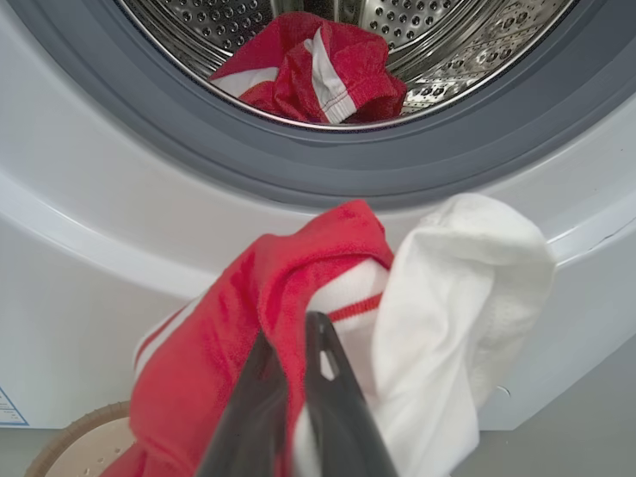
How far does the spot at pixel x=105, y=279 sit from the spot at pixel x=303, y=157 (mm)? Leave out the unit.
131

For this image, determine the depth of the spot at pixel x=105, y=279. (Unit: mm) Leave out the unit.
234

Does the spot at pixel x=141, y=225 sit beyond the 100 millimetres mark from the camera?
yes

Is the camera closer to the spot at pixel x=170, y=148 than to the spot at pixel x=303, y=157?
yes

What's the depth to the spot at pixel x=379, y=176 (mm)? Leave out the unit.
223

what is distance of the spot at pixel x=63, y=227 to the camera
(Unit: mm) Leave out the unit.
218

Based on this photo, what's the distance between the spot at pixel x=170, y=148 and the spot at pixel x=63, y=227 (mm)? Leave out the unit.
76

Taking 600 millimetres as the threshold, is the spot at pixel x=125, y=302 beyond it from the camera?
no

